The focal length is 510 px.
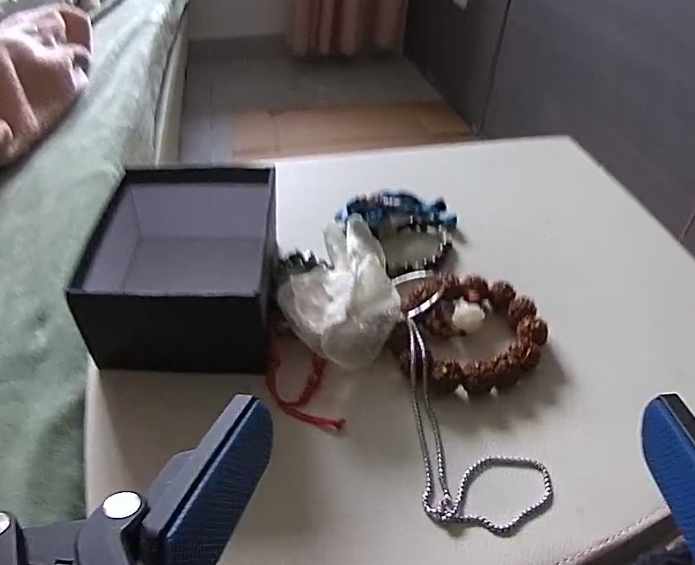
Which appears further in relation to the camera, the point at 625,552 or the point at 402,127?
the point at 402,127

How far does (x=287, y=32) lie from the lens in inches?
65.63

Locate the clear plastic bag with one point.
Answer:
[343,304]

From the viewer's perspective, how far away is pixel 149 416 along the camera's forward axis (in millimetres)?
247

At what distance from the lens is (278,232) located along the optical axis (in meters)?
0.356

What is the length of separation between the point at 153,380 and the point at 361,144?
1.142 metres

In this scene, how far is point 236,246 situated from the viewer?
339mm

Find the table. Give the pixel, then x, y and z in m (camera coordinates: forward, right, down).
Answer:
(657, 262), at (0.340, 0.237, -0.014)

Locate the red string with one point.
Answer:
(303, 396)

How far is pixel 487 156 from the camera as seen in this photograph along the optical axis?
442 millimetres

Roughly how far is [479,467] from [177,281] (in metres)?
0.211

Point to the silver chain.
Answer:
(433,449)

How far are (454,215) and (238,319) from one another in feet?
0.633

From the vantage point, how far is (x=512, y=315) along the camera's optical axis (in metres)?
0.294

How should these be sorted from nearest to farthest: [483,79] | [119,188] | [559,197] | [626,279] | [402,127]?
[119,188] → [626,279] → [559,197] → [483,79] → [402,127]

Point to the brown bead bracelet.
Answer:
(500,337)

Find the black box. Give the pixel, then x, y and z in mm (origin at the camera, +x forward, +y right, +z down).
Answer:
(178, 279), at (315, -110, -1)

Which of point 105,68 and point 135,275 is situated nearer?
point 135,275

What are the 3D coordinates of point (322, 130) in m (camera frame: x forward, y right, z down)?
(1.368, -0.078, -0.417)

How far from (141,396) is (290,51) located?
176.0cm

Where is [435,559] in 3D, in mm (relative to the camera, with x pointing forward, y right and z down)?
(197, 33, 122)

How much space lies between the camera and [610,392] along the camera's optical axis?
0.260 metres

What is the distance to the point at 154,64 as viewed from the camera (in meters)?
0.732
